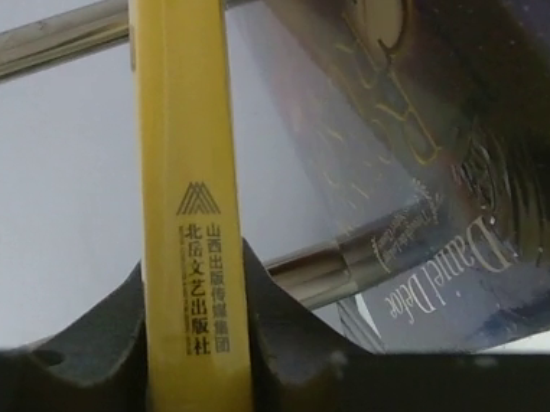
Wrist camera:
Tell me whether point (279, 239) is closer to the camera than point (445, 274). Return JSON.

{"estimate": false}

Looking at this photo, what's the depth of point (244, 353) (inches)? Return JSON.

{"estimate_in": 3.2}

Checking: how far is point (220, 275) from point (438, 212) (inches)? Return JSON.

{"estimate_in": 2.4}

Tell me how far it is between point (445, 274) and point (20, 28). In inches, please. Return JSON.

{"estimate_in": 9.3}

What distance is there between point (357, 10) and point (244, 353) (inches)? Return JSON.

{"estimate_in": 3.3}

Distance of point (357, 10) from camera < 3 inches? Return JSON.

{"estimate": false}

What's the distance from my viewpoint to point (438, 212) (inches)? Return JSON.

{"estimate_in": 5.0}

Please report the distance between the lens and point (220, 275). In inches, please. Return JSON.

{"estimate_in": 3.3}

